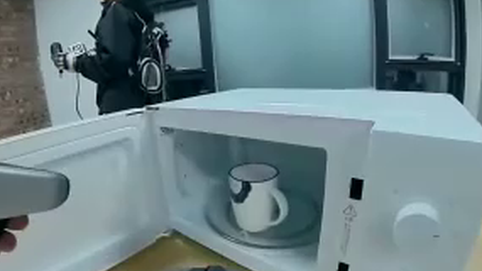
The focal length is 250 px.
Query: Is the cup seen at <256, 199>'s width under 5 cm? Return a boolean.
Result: False
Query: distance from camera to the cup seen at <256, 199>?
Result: 36.1 cm
